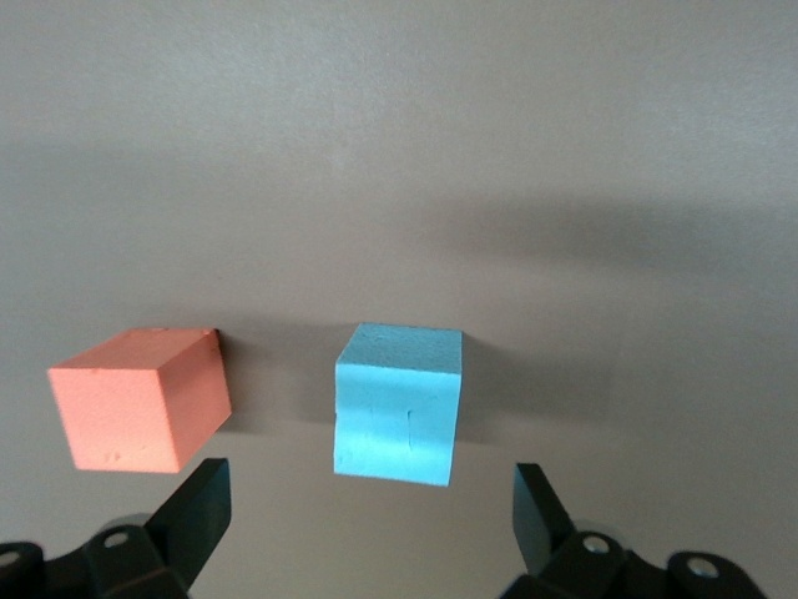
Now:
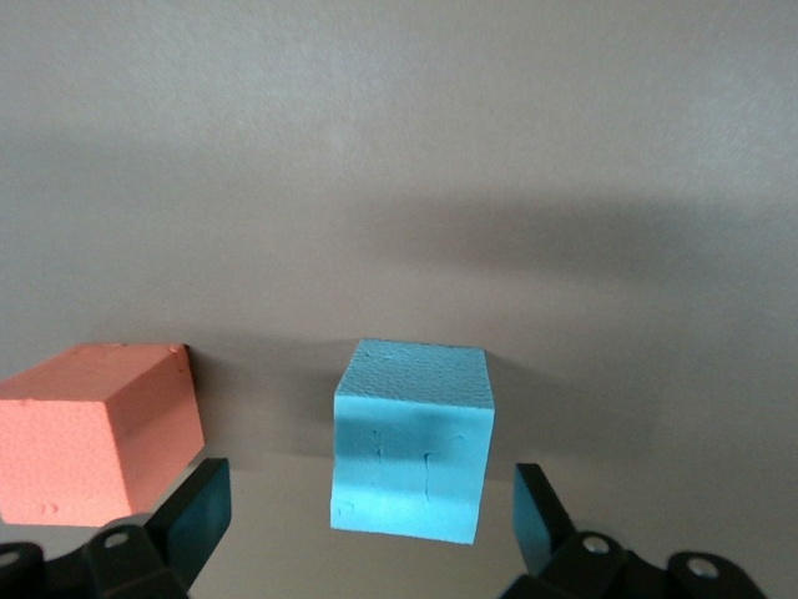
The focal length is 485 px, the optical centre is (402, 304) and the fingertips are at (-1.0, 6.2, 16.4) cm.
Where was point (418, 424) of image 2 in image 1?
[402, 387]
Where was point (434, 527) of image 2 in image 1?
[417, 471]
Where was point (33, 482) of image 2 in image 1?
[100, 435]
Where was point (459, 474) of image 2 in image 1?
[435, 428]
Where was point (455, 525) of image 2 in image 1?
[433, 470]
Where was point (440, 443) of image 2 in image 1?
[420, 402]
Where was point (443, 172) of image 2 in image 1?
[425, 185]
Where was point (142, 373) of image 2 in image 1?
[184, 350]
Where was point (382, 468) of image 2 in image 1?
[374, 423]
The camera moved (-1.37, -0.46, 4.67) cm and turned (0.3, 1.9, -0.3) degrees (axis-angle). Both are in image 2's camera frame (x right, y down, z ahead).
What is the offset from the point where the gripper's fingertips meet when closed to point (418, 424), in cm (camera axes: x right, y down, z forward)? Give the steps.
In image 1: (402, 387)
Lens distortion: small
Corrected for the turn = (402, 387) rotated by (-0.3, -1.9, 0.3) degrees = (385, 390)
Disparity in y = 390 - 424 = -34 px
Pixels from centre = 390 - 304 = 86 px
Depth = (focal length * move down - pixels from centre * move ahead) / disparity = (485 * (-0.46) - 86 * 4.67) / (-34) = (-223.1 - 401.62) / (-34) = -624.72 / (-34) = 18.4 cm
Right of the camera = (x - centre x) * depth / focal length = (418 - 402) * 18.4 / 485 = 0.6 cm
Down from the camera = (y - centre y) * depth / focal length = (424 - 304) * 18.4 / 485 = 4.6 cm
From the fingertips = (right, down, depth) - fingertips = (0.6, 4.6, 18.4) - (-1.0, 6.2, 16.4) = (1.6, -1.6, 2.0) cm
Would closing now pinch that exact spot? no
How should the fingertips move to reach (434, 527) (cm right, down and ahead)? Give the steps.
In image 1: (417, 471)
Lens distortion: small
Corrected for the turn = (417, 471) rotated by (-0.3, -1.9, 0.3) degrees = (400, 474)
Disparity in y = 474 - 527 = -53 px
Pixels from centre = 474 - 304 = 170 px
Depth = (focal length * move down - pixels from centre * move ahead) / disparity = (485 * (-0.46) - 170 * 4.67) / (-53) = (-223.1 - 793.9) / (-53) = -1017 / (-53) = 19.2 cm
Right of the camera = (x - centre x) * depth / focal length = (434 - 402) * 19.2 / 485 = 1.3 cm
Down from the camera = (y - centre y) * depth / focal length = (527 - 304) * 19.2 / 485 = 8.8 cm
From the fingertips = (right, down, depth) - fingertips = (1.3, 8.8, 19.2) - (-1.0, 6.2, 16.4) = (2.3, 2.6, 2.8) cm
Would closing now pinch that exact spot? no
